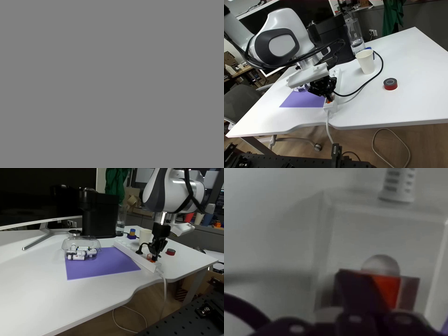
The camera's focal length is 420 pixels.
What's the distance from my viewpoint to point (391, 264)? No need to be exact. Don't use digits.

Seventeen centimetres

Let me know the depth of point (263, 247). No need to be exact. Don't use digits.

Twenty-one centimetres

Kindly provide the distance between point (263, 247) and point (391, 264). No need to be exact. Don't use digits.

Seven centimetres

